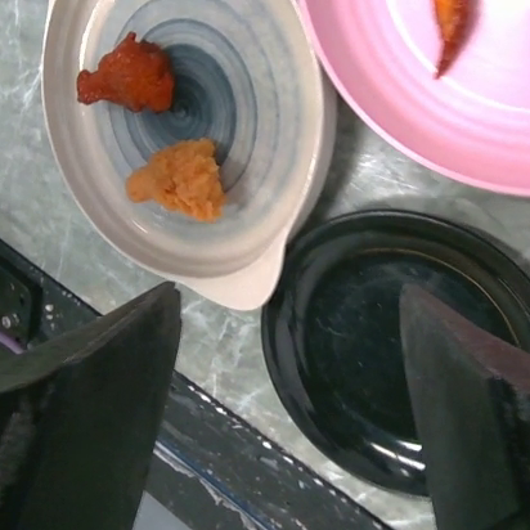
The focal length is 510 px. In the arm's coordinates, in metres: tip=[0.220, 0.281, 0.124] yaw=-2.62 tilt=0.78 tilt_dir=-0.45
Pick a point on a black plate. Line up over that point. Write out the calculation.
Black plate: at (356, 344)
Going straight down, the gripper lands at: (396, 229)
Error right in the image: about -0.023 m
Error up in the image: about -0.066 m
Image right, in the arm's axes = (cos(yaw), sin(yaw)) = (cos(-2.62), sin(-2.62)) = (-0.867, -0.498)
Image up, in the arm's axes = (-sin(yaw), cos(yaw)) = (0.498, -0.867)
Move = error right * image right + error up * image up = -0.023 * (-0.867, -0.498) + (-0.066) * (0.498, -0.867) = (-0.013, 0.069) m
Target = tip + move = (0.220, 0.281) + (-0.013, 0.069) = (0.207, 0.350) m
Distance to move = sqrt((-0.013)^2 + 0.069^2) = 0.070 m
Lined up already (within 0.02 m)? 0.070 >= 0.02, so no
